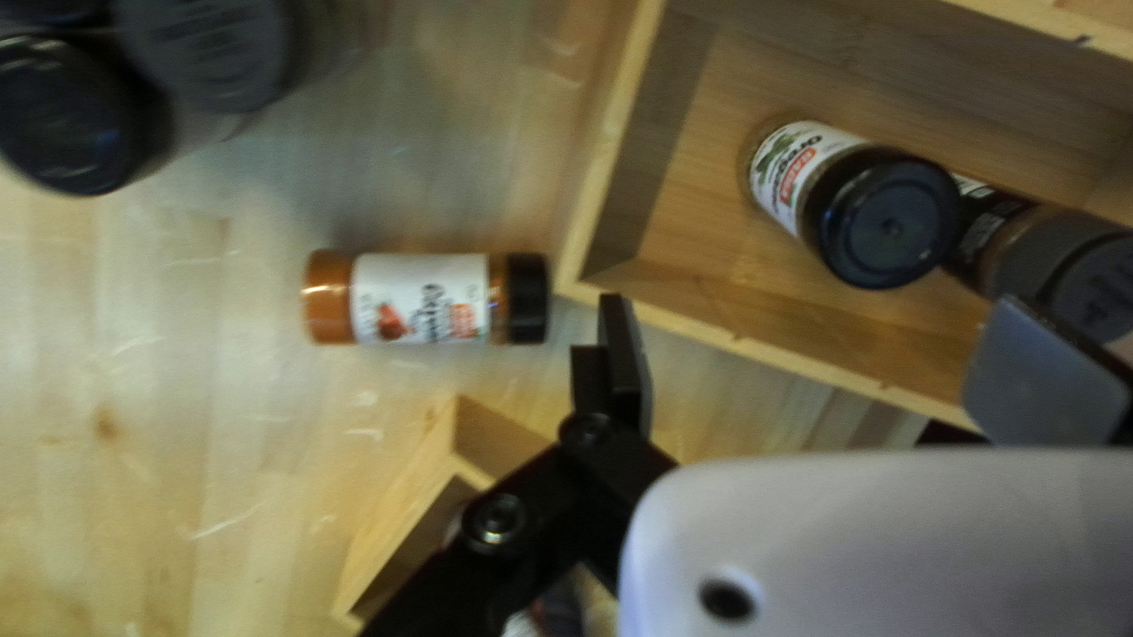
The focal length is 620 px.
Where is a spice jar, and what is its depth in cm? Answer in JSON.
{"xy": [92, 129], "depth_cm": 16.9}
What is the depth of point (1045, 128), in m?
0.298
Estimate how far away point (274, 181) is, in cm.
28.6
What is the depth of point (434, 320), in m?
0.275
